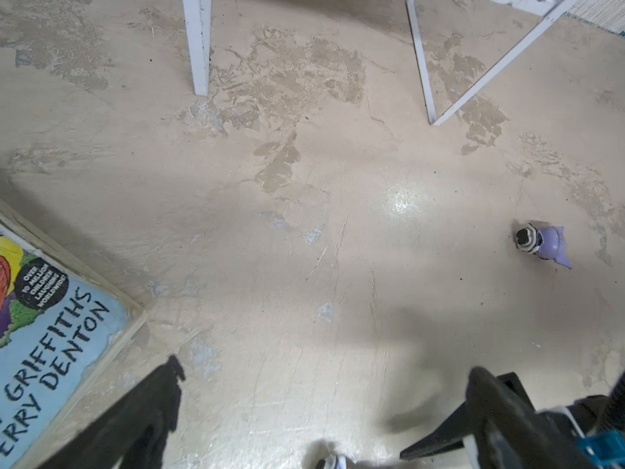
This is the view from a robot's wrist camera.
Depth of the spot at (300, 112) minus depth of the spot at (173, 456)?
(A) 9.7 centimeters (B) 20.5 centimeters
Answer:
A
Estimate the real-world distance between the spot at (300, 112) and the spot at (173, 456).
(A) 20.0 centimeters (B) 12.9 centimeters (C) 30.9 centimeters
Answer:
C
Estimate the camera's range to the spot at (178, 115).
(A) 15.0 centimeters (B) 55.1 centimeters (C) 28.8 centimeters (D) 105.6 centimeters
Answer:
C
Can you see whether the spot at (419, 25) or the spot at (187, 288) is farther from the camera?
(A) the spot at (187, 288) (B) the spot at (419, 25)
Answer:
B
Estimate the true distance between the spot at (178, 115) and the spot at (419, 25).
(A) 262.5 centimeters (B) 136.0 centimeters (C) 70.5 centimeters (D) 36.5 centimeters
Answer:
D
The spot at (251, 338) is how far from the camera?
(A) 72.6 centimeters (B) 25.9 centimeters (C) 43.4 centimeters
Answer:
B
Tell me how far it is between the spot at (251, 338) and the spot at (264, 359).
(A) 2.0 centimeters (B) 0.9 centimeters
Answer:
A
